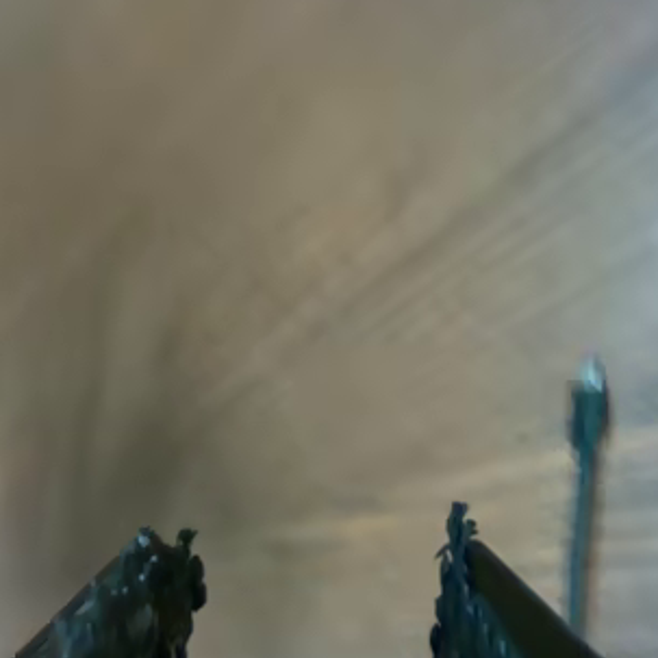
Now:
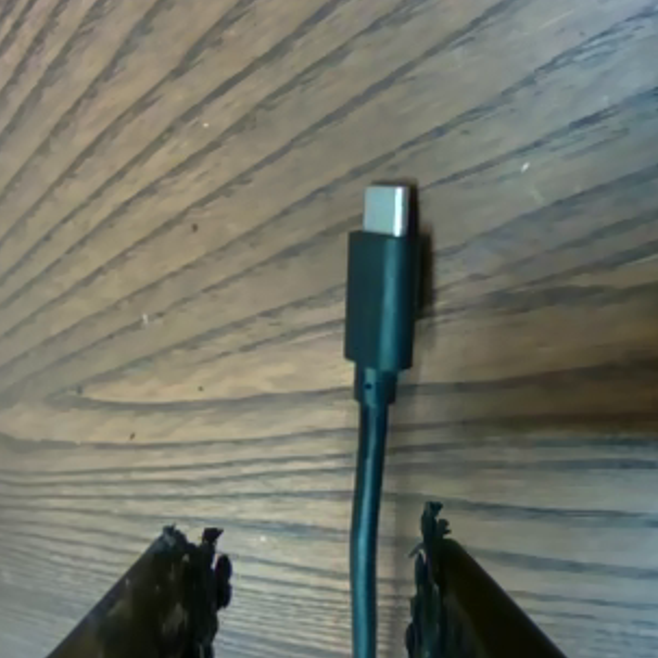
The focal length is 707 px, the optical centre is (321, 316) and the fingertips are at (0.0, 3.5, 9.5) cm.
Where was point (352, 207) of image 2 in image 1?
[573, 377]
